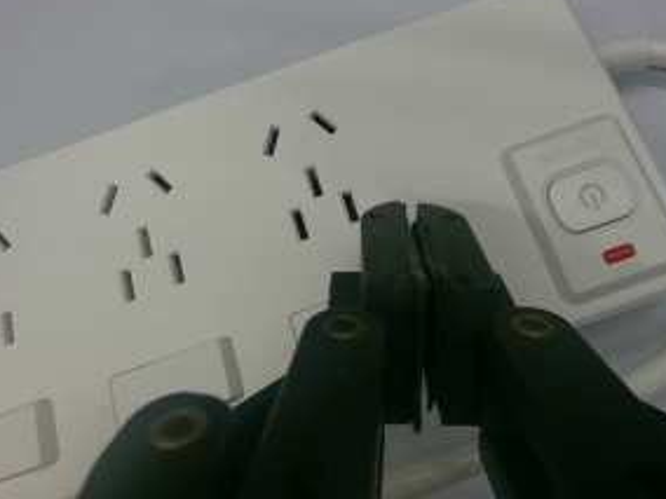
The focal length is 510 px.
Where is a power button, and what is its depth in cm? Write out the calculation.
Location: (592, 195)
Opposite edges: (555, 211), (630, 183)
Size in pixels = √((630 - 555)² + (211 - 183)²) = 80 px
Physical size ≈ 1.8 cm
Depth = focal length · physical size / size in pixels = 510 · 1.8 / 80 = 11.5 cm
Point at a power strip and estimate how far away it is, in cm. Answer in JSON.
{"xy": [102, 282], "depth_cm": 12.3}
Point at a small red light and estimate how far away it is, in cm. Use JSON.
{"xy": [622, 251], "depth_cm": 10.9}
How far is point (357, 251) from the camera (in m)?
0.118
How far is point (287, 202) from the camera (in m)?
0.123
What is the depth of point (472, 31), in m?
0.130
